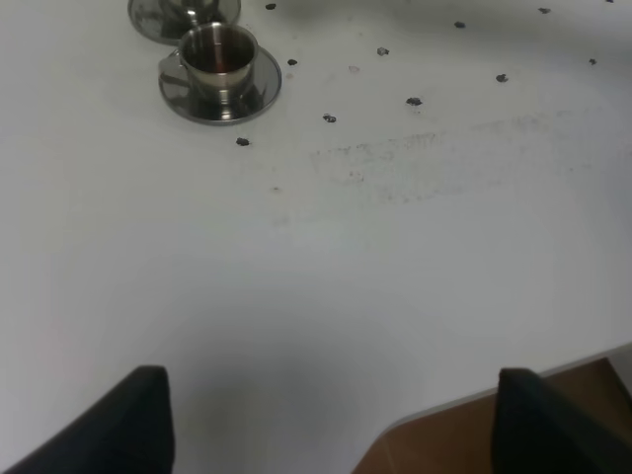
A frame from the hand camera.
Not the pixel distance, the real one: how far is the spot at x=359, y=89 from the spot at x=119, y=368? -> 27.9 cm
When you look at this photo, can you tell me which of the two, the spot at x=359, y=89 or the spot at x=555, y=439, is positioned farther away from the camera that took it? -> The spot at x=359, y=89
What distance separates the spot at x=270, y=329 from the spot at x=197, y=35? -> 23.3 cm
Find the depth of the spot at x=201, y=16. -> 49.6 cm
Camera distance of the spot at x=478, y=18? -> 53.7 cm
